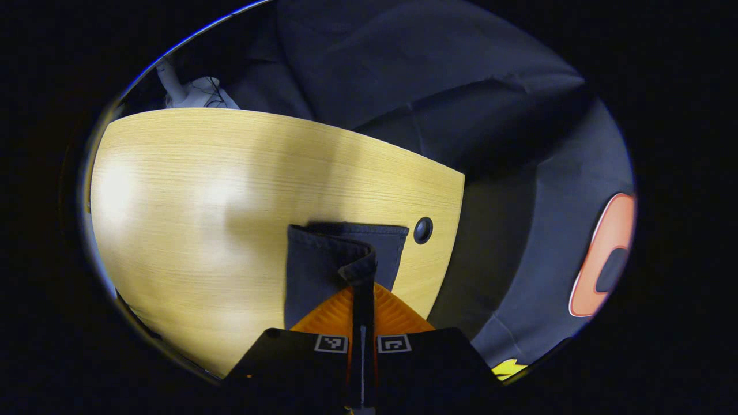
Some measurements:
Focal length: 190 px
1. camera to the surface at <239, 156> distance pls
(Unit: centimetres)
16.3
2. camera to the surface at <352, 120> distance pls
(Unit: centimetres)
58.4
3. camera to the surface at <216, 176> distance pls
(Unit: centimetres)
15.2
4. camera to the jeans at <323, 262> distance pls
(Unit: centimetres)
20.4
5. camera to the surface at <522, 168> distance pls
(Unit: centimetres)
29.9
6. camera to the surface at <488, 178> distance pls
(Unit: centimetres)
37.6
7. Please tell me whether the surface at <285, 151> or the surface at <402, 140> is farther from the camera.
surface at <402, 140>
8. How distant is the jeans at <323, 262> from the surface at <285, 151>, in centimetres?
15.6
